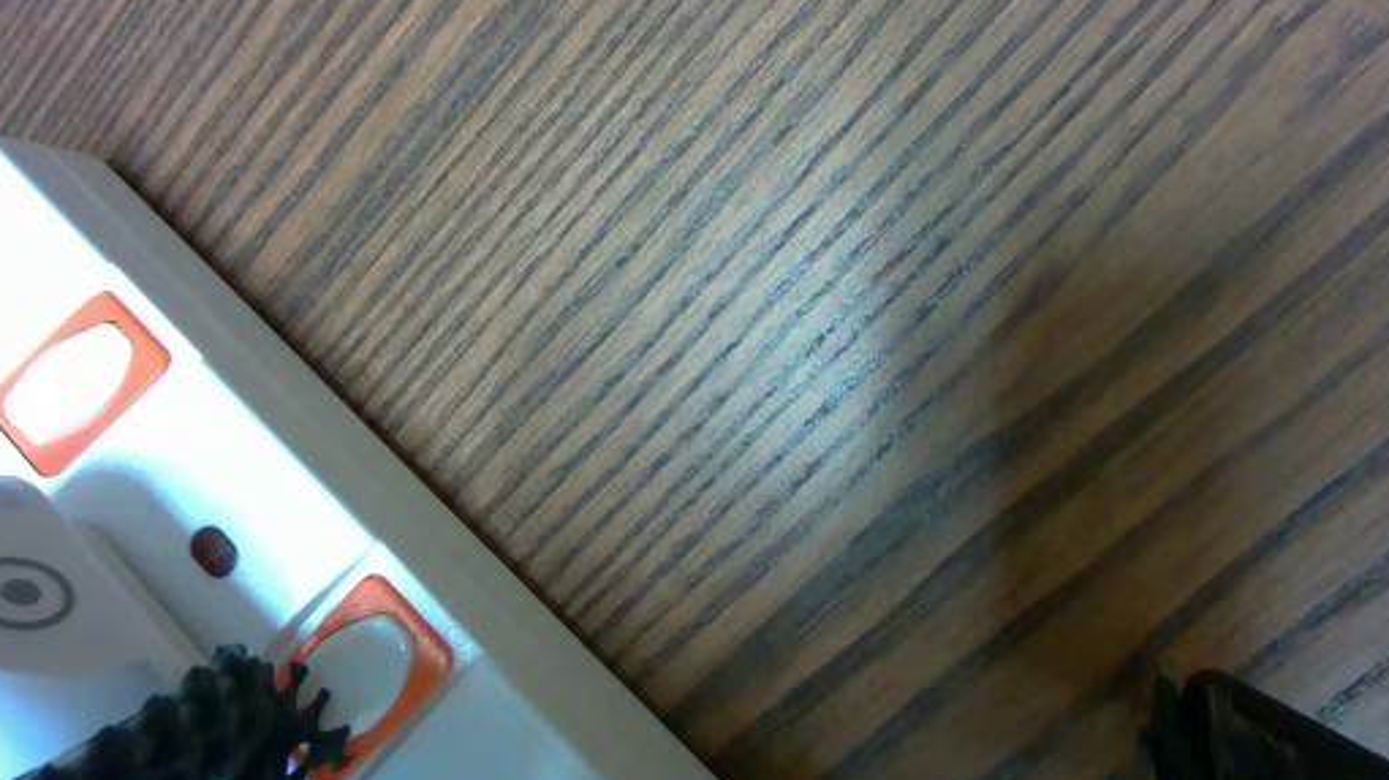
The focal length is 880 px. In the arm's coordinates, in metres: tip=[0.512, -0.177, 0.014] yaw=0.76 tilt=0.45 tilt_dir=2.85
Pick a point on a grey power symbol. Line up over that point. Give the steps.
Grey power symbol: pixel (23, 593)
Where the gripper would land: (782, 653)
Error right in the image ≈ -0.068 m
Error up in the image ≈ 0.015 m
Image right, in the arm's axes = (cos(yaw), sin(yaw)) = (cos(0.76), sin(0.76)) = (0.725, 0.689)
Image up, in the arm's axes = (-sin(yaw), cos(yaw)) = (-0.689, 0.725)
Move = error right × image right + error up × image up = -0.068 × (0.725, 0.689) + 0.015 × (-0.689, 0.725) = (-0.060, -0.036) m
Target = tip + move = (0.512, -0.177) + (-0.060, -0.036) = (0.452, -0.213) m
Distance to move = √((-0.060)² + (-0.036)²) = 0.070 m
Lined up before the move (within 0.02 m)? 0.070 ≥ 0.02, so no
